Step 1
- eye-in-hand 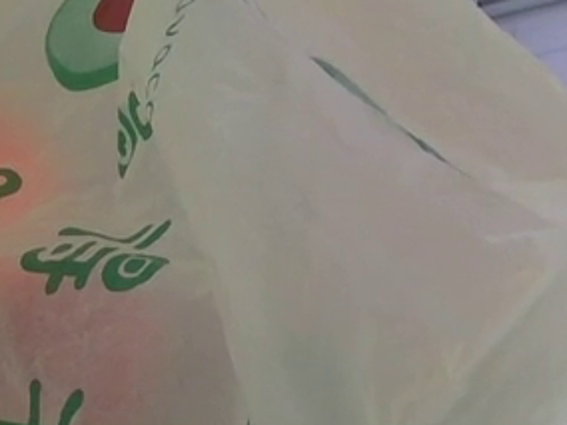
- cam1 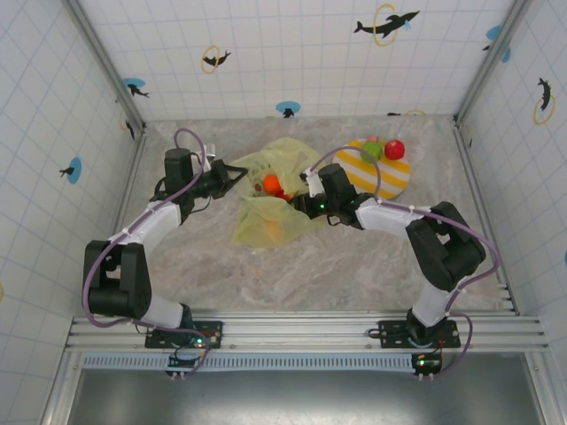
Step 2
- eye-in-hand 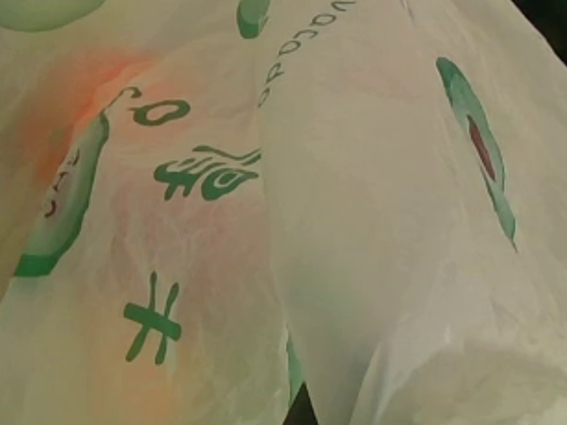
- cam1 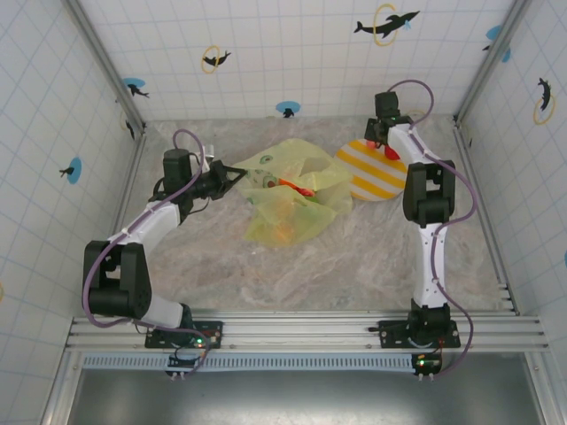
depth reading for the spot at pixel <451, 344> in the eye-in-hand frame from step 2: 8.7 cm.
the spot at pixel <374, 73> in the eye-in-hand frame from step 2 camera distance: 11.7 cm.
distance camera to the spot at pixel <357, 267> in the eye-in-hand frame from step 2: 9.3 cm.
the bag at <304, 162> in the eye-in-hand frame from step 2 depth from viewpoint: 10.6 cm.
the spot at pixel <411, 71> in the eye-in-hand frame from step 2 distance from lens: 11.7 cm.
